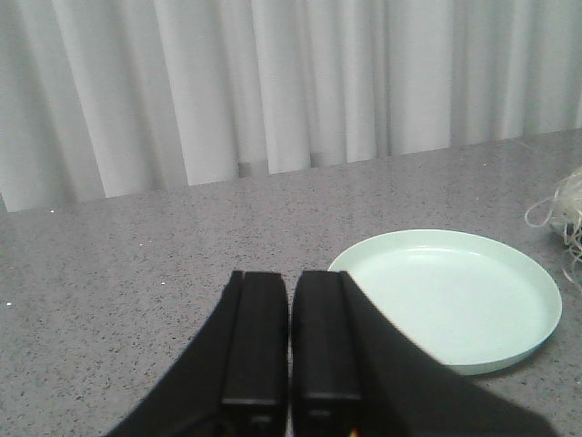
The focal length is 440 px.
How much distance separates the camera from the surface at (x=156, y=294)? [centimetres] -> That's 44 centimetres.
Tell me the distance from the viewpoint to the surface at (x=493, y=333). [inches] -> Depth: 13 inches.
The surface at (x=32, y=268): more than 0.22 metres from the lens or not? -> Yes.
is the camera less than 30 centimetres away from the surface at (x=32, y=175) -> No.
